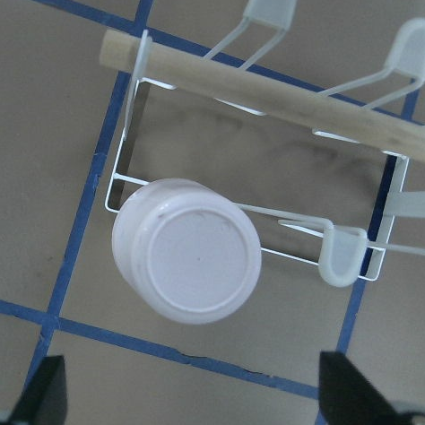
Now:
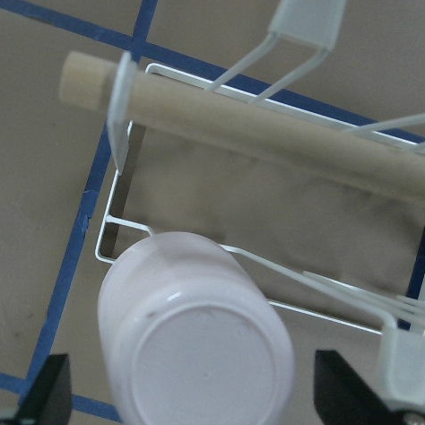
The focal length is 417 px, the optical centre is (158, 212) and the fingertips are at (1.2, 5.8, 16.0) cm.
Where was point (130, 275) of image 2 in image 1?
[142, 201]
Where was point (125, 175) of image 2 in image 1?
[128, 140]
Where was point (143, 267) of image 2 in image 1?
[152, 194]
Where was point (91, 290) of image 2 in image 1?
[100, 237]
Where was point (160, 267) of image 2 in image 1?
[165, 191]
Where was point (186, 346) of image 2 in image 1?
[185, 238]
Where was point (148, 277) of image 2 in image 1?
[156, 197]
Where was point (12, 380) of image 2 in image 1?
[35, 313]
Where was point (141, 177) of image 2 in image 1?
[142, 141]
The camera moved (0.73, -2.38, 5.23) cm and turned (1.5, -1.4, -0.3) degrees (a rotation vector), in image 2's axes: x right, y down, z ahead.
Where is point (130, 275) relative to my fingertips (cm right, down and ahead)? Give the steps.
Match in image 1: (142, 201)
Lens distortion: small
Without the rotation = (142, 201) rotated by (-1.5, 1.4, 0.3) degrees = (152, 212)
Parallax in y = 212 - 275 = -63 px
Pixels from centre = 212 - 212 = 0 px
Depth = (focal length * move down - pixels from centre * move ahead) / parallax = (417 * (-2.38) - 0 * 5.23) / (-63) = (-992.46 - 0) / (-63) = -992.46 / (-63) = 15.8 cm
Right of the camera = (x - centre x) * depth / focal length = (130 - 158) * 15.8 / 417 = -1.1 cm
Down from the camera = (y - centre y) * depth / focal length = (275 - 212) * 15.8 / 417 = 2.4 cm
From the fingertips = (right, down, depth) - fingertips = (-1.1, 2.4, 15.8) - (1.2, 5.8, 16.0) = (-2.3, -3.4, -0.2) cm
Would closing now pinch that exact spot? no
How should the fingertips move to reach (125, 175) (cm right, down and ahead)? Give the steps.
Match in image 1: (128, 140)
Lens distortion: small
Without the rotation = (128, 140) rotated by (-1.5, 1.4, 0.3) degrees = (139, 151)
Parallax in y = 151 - 175 = -24 px
Pixels from centre = 151 - 212 = -61 px
Depth = (focal length * move down - pixels from centre * move ahead) / parallax = (417 * (-2.38) - (-61) * 5.23) / (-24) = (-992.46 - (-319.03)) / (-24) = -673.43 / (-24) = 28.1 cm
Right of the camera = (x - centre x) * depth / focal length = (125 - 158) * 28.1 / 417 = -2.2 cm
Down from the camera = (y - centre y) * depth / focal length = (175 - 212) * 28.1 / 417 = -2.5 cm
From the fingertips = (right, down, depth) - fingertips = (-2.2, -2.5, 28.1) - (1.2, 5.8, 16.0) = (-3.4, -8.3, 12.1) cm
Would closing now pinch that exact spot? no
